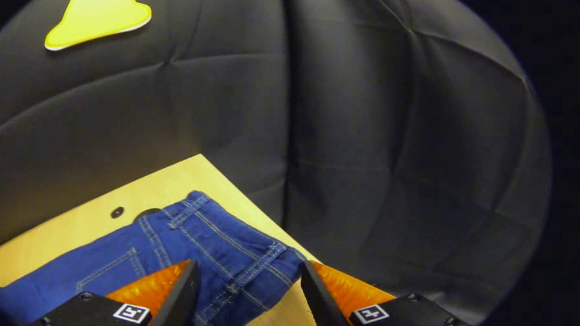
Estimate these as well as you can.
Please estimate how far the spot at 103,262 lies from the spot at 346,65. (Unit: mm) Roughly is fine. 487 millimetres
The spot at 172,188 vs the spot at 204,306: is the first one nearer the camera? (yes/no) No
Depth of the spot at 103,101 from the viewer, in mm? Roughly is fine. 175 millimetres
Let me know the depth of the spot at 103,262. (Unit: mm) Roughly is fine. 113 millimetres
